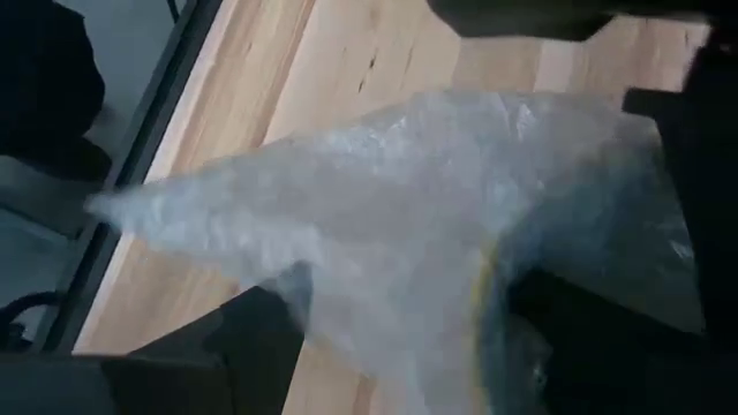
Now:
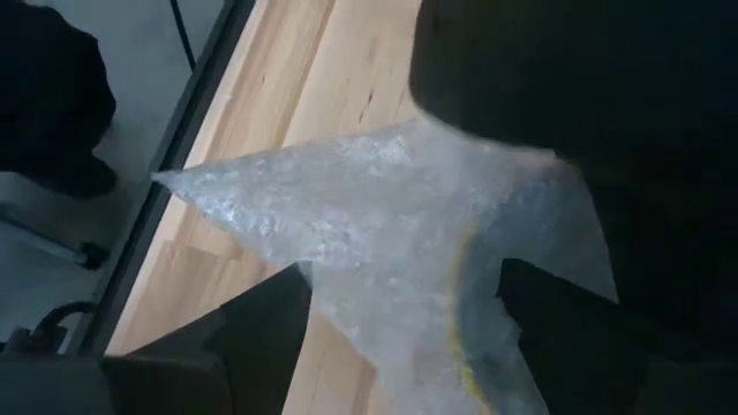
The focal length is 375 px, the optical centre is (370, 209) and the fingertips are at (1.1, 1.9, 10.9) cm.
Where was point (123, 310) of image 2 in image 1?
[92, 306]
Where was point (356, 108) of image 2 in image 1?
[356, 77]
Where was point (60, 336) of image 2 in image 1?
[16, 332]
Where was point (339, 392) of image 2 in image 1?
[337, 394]
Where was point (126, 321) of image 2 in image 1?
[94, 317]
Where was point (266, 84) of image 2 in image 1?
[254, 52]
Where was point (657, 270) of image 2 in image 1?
out of view
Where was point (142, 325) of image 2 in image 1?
[112, 322]
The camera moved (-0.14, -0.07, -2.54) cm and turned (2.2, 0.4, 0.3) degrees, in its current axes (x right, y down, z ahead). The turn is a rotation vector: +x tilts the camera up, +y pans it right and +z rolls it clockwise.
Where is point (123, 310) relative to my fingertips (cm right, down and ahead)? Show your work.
In image 1: (92, 306)
Lens distortion: small
Without the rotation = (92, 306) rotated by (-2.2, -0.4, -0.3) degrees = (85, 324)
Disparity in x = 85 - 123 = -38 px
Pixels from centre = 85 - 370 = -285 px
Depth = (focal length × move right - pixels from centre × move ahead) / disparity = (375 × (-0.14) - (-285) × (-2.54)) / (-38) = (-52.5 - 723.9) / (-38) = -776.4 / (-38) = 20.4 cm
Right of the camera ≈ -13.6 cm
Down from the camera ≈ 5.6 cm
Offset = (right, down, depth) - fingertips = (-13.6, 5.6, 20.4) - (1.1, 1.9, 10.9) = (-14.7, 3.7, 9.5) cm
Between the fingers? no
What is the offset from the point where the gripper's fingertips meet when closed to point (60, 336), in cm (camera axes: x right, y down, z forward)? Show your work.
In image 1: (16, 332)
Lens distortion: small
Without the rotation = (16, 332) rotated by (-2.2, -0.4, -0.3) degrees = (7, 351)
Disparity in x = 7 - 60 = -53 px
Pixels from centre = 7 - 370 = -363 px
Depth = (focal length × move right - pixels from centre × move ahead) / disparity = (375 × (-0.14) - (-363) × (-2.54)) / (-53) = (-52.5 - 922.02) / (-53) = -974.52 / (-53) = 18.4 cm
Right of the camera ≈ -15.4 cm
Down from the camera ≈ 6.3 cm
Offset = (right, down, depth) - fingertips = (-15.4, 6.3, 18.4) - (1.1, 1.9, 10.9) = (-16.5, 4.4, 7.5) cm
Between the fingers? no
